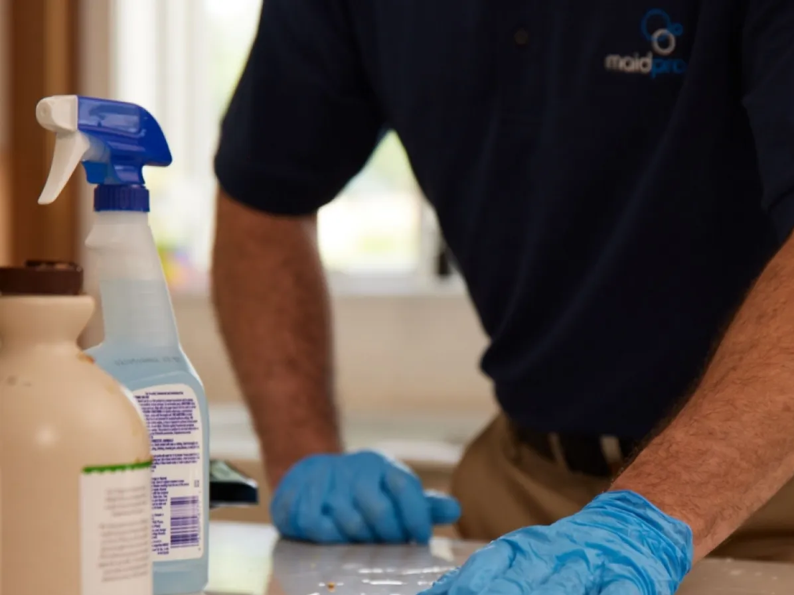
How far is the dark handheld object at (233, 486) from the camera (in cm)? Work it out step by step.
Edges: (209, 484), (257, 484)
Physical span ≈ 3.4 cm
Span in the image = 257 - 209 = 48 px
Focal length ≈ 2940 px
Distance from the camera = focal length * physical span / span in the image = 2940 * 3.4 / 48 = 208.2 cm
